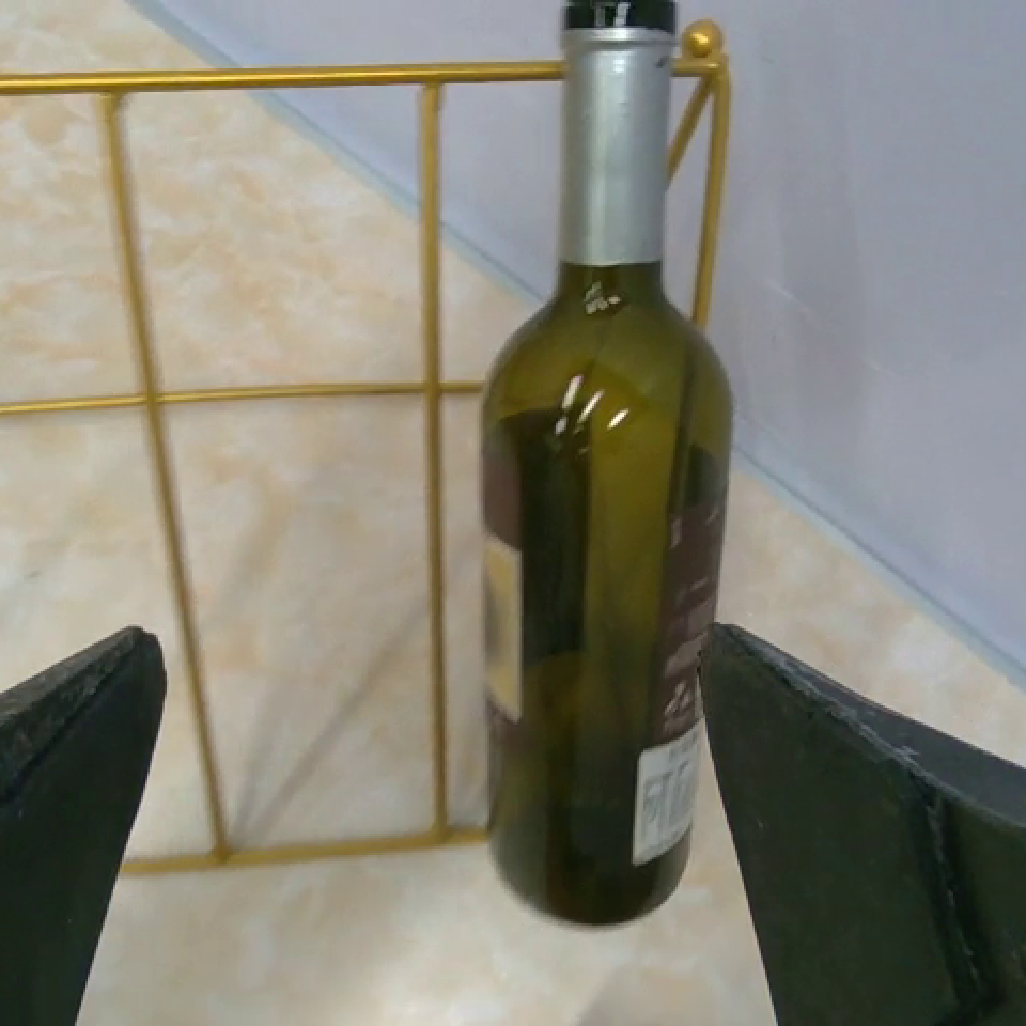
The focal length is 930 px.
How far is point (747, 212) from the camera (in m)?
0.345
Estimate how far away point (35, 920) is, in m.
0.101
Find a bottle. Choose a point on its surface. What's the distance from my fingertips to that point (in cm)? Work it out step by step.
Where the fingertips would meet: pixel (431, 647), depth ~ 14.9 cm
Bottle: pixel (610, 394), depth ~ 24.8 cm
Forward = object depth - fingertip depth = 24.8 - 14.9 = 9.9 cm
Right of the fingertips ~ 4.5 cm
Down from the fingertips ~ -5.4 cm
Total distance = sqrt(forward**2 + right**2 + down**2) = sqrt(9.9**2 + 4.5**2 + (-5.4)**2) = 12.1 cm
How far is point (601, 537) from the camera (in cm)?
25.8
